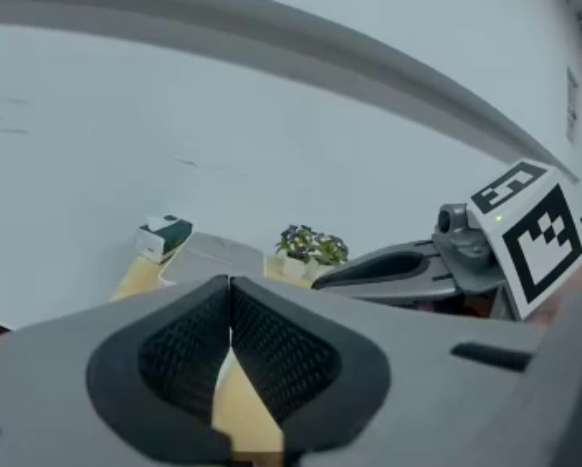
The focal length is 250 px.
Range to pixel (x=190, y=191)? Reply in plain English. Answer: Pixel (x=190, y=191) appears at a camera distance of 72 cm.
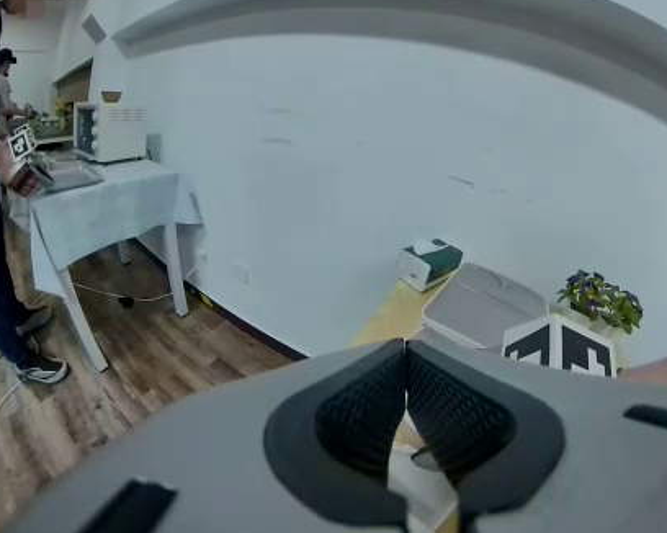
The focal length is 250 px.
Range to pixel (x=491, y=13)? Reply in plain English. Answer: Pixel (x=491, y=13) appears at a camera distance of 32 cm.
